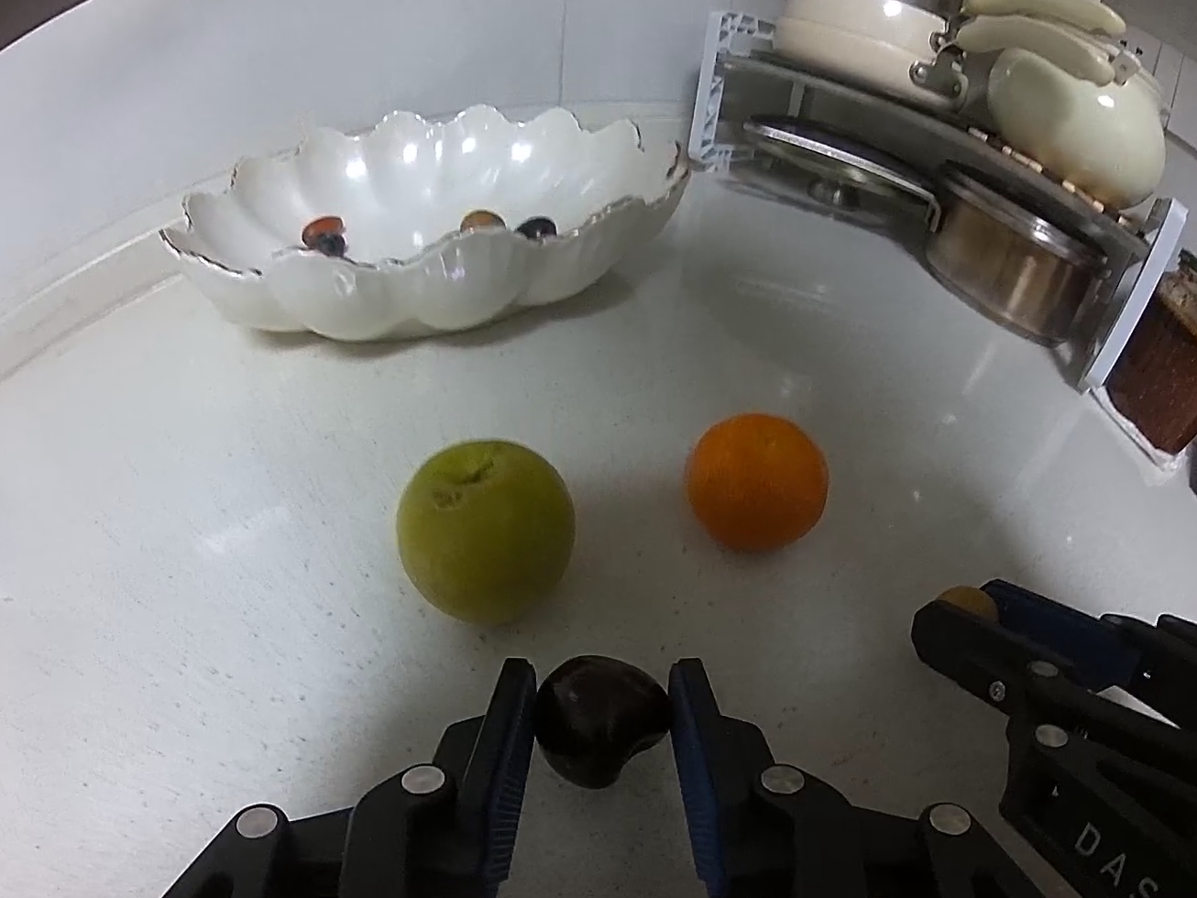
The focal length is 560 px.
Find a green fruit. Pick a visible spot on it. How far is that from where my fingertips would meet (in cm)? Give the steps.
Where the fingertips would meet: pixel (601, 677), depth ≈ 13.1 cm
Green fruit: pixel (485, 532), depth ≈ 12.8 cm
Ahead = object depth - fingertip depth = 12.8 - 13.1 = -0.3 cm
Right of the fingertips ≈ -2.7 cm
Down from the fingertips ≈ -3.4 cm
Total distance = sqrt(ahead^2 + right^2 + down^2) = sqrt((-0.3)^2 + (-2.7)^2 + (-3.4)^2) = 4.4 cm
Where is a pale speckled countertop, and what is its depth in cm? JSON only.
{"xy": [150, 642], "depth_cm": 13.9}
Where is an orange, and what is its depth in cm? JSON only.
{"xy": [757, 482], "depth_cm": 15.9}
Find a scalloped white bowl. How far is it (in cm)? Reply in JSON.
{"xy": [434, 285], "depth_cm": 18.4}
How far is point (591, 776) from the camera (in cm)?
10.8
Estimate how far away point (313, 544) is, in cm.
16.9
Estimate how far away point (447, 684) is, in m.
0.146
